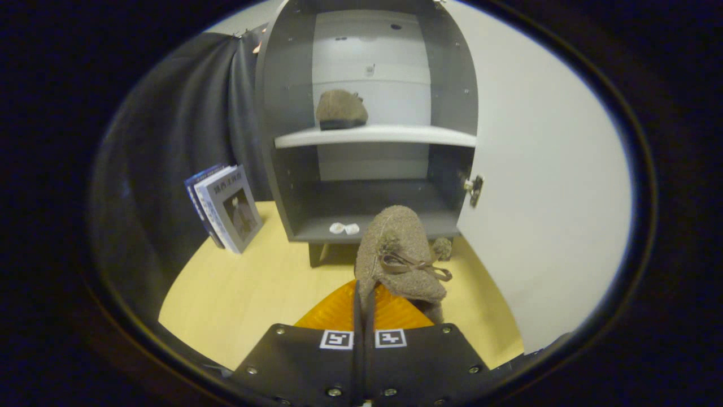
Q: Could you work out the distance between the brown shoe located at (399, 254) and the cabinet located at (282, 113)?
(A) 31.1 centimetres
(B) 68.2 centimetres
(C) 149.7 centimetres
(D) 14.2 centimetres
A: (A) 31.1 centimetres
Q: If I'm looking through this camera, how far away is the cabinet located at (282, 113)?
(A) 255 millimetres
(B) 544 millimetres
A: (A) 255 millimetres
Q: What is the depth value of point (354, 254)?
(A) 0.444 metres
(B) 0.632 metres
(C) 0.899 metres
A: (A) 0.444 metres
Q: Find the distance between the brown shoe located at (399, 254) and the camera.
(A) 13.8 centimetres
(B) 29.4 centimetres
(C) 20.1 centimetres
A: (A) 13.8 centimetres
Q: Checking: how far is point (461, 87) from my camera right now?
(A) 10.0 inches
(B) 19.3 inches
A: (A) 10.0 inches
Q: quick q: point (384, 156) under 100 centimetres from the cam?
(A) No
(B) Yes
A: (B) Yes
